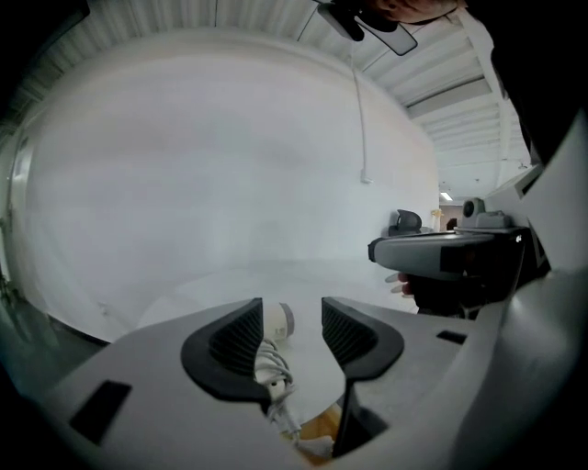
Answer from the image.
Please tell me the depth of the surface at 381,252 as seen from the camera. 0.11 m
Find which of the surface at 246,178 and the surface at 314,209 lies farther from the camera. The surface at 314,209
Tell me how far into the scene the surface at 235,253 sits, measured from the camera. 0.65 m
